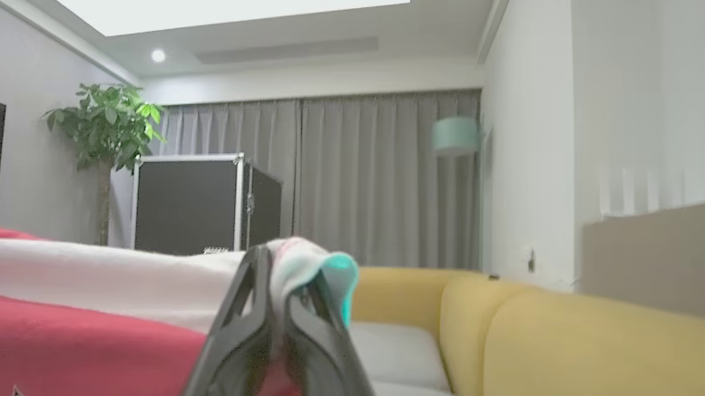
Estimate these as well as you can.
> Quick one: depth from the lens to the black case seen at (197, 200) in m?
I'd estimate 2.57 meters.
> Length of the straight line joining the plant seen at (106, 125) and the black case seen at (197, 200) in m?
About 1.02 meters.
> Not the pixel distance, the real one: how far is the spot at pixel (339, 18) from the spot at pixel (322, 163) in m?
It comes to 1.11 meters.
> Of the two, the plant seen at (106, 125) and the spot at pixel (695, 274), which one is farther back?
My answer is the plant seen at (106, 125).
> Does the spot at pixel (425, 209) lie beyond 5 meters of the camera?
No
